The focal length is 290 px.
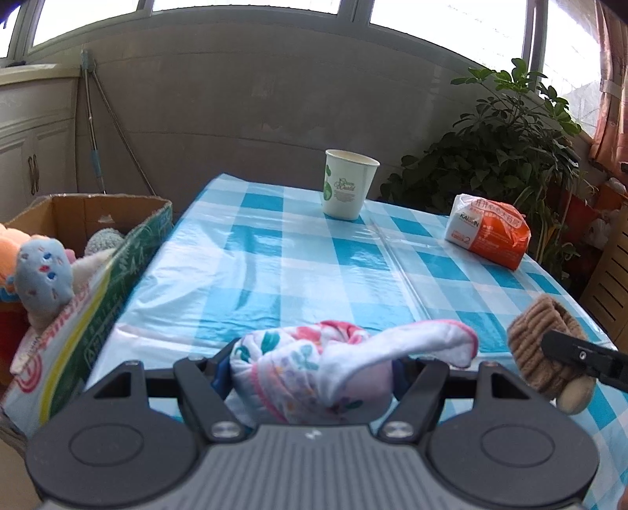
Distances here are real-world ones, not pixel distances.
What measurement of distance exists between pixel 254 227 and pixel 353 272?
0.390 feet

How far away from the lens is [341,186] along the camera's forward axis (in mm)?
357

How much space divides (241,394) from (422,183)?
88.4 cm

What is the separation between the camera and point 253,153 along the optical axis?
0.908 meters

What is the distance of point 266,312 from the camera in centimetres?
19.9

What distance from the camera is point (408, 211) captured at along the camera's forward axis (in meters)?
0.484

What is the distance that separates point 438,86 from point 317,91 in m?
0.415

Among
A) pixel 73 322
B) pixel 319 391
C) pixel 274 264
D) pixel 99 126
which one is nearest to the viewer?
pixel 319 391

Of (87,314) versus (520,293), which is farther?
(520,293)

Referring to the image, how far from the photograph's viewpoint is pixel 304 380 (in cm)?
10.2

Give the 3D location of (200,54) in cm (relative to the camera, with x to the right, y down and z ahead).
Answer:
(-37.1, -73.4, 71.4)

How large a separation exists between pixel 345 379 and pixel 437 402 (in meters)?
0.035

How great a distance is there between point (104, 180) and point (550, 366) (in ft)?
4.270

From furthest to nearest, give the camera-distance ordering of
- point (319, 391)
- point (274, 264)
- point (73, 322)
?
point (274, 264)
point (73, 322)
point (319, 391)

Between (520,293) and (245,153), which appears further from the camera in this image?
(245,153)

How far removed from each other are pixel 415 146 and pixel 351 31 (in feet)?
1.504

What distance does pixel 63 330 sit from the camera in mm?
132

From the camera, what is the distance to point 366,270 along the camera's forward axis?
276 mm

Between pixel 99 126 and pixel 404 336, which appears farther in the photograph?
pixel 99 126

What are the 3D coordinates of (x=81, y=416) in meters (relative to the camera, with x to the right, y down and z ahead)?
(-0.060, 0.036, 0.051)

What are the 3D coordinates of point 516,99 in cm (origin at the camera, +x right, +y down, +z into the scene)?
(65.4, -56.5, 64.1)

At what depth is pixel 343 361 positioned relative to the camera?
10.1cm

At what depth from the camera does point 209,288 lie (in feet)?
0.678
